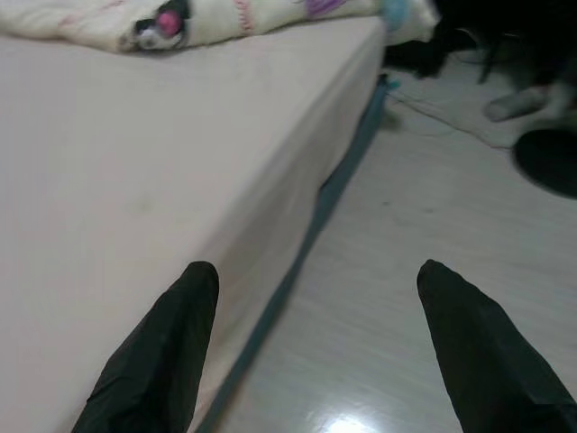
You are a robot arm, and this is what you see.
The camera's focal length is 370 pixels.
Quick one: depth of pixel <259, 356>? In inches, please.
It's 32.1in away.
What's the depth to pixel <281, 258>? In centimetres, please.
Its depth is about 71.4cm.
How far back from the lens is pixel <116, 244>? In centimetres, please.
Around 47.1cm.
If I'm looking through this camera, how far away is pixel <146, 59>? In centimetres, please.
The depth is 76.4cm.
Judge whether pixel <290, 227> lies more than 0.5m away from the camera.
yes
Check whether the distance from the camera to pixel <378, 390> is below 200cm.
yes
